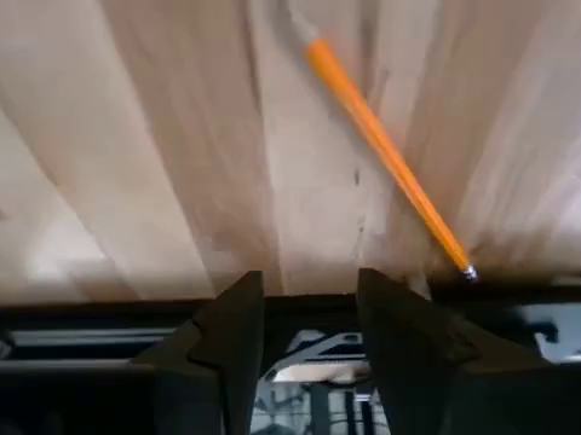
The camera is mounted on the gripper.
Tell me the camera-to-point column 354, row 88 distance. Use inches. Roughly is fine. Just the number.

5

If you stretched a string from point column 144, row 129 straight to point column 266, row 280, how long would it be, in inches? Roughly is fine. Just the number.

5

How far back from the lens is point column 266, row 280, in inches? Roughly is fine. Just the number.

9

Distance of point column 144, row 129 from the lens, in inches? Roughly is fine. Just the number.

6

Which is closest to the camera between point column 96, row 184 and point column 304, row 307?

point column 96, row 184

